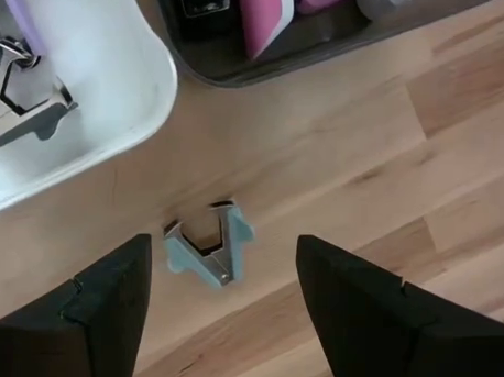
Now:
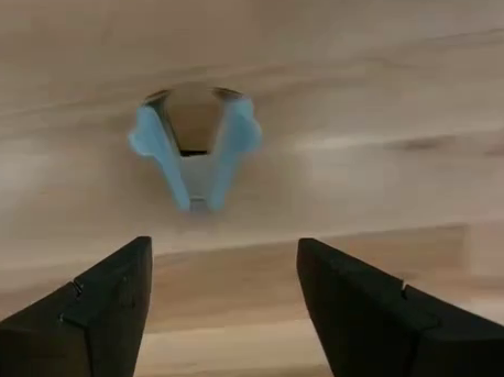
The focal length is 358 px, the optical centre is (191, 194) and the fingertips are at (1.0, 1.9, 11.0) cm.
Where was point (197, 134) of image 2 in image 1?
[211, 238]
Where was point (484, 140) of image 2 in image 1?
[410, 155]
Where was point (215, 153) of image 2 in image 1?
[227, 247]
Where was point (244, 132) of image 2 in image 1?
[243, 230]
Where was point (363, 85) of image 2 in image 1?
[310, 151]
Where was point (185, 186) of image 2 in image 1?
[213, 274]
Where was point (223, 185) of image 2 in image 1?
[239, 261]
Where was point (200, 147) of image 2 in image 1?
[215, 242]
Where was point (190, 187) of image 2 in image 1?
[217, 272]
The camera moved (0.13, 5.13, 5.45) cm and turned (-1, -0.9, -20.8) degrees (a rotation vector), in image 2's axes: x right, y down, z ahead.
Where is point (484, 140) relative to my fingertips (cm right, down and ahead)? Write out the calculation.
Match in image 1: (410, 155)
Lens distortion: small
With the camera's turn undone = (410, 155) rotated by (1, 0.9, 20.8) degrees = (418, 231)
Parallax in y = 231 - 140 = 91 px
Pixels from centre = 231 - 194 = 37 px
Depth = (focal length * move down - pixels from centre * move ahead) / parallax = (358 * 5.13 - 37 * 5.45) / 91 = (1836.54 - 201.65) / 91 = 1634.89 / 91 = 18.0 cm
Right of the camera ≈ 15.0 cm
Down from the camera ≈ -2.8 cm
Offset = (right, down, depth) - fingertips = (15.0, -2.8, 18.0) - (1.0, 1.9, 11.0) = (14.0, -4.7, 7.0) cm
Between the fingers? no
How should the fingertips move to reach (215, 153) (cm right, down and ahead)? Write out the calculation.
Match in image 1: (227, 247)
Lens distortion: small
With the camera's turn undone = (227, 247) rotated by (1, 0.9, 20.8) degrees = (212, 251)
Parallax in y = 251 - 153 = 98 px
Pixels from centre = 251 - 194 = 57 px
Depth = (focal length * move down - pixels from centre * move ahead) / parallax = (358 * 5.13 - 57 * 5.45) / 98 = (1836.54 - 310.65) / 98 = 1525.89 / 98 = 15.6 cm
Right of the camera = (x - centre x) * depth / focal length = (215 - 191) * 15.6 / 358 = 1.0 cm
Down from the camera = (y - centre y) * depth / focal length = (153 - 194) * 15.6 / 358 = -1.8 cm
Offset = (right, down, depth) - fingertips = (1.0, -1.8, 15.6) - (1.0, 1.9, 11.0) = (0.0, -3.7, 4.6) cm
Between the fingers? no
